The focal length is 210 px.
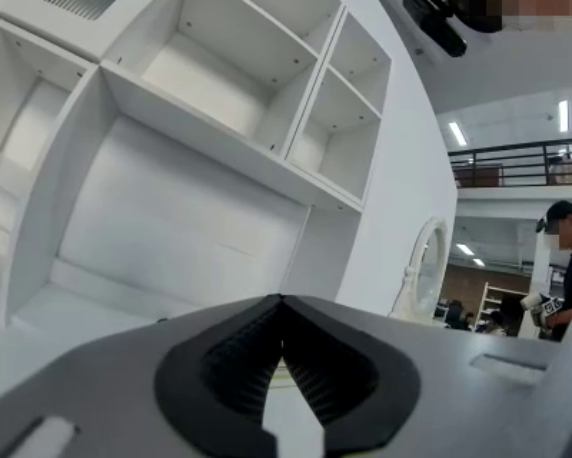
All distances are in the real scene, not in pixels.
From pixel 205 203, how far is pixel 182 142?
189 millimetres

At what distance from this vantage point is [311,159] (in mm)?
776

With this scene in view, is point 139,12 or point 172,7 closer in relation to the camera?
point 139,12

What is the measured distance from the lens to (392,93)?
3.385 feet

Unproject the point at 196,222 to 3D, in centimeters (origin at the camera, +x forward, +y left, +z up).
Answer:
(60.2, 25.9, 1.4)

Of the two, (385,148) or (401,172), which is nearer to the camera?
(385,148)

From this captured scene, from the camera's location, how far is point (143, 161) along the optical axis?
49.9 cm

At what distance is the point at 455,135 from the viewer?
13.476 feet

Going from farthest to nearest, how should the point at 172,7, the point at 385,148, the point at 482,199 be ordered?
the point at 482,199, the point at 385,148, the point at 172,7

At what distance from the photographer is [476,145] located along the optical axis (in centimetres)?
396.1

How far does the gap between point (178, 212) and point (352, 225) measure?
0.497m

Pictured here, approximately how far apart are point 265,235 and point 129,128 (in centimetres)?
52.4

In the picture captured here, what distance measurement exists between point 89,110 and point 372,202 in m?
1.056

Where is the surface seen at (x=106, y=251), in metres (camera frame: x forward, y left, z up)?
(0.482, 0.474, -0.076)

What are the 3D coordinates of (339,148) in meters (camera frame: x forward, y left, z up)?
(0.735, -0.198, 0.291)

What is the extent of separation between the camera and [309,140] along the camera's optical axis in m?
0.761

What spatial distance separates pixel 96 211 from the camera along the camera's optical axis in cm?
45.6

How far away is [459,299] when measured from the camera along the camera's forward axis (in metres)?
6.160

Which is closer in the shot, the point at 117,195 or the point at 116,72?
the point at 116,72

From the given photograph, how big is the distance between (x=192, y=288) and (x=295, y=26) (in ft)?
3.265

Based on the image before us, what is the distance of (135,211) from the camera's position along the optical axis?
20.05 inches

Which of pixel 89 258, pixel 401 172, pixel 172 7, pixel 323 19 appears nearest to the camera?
pixel 172 7

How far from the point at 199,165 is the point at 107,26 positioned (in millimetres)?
412
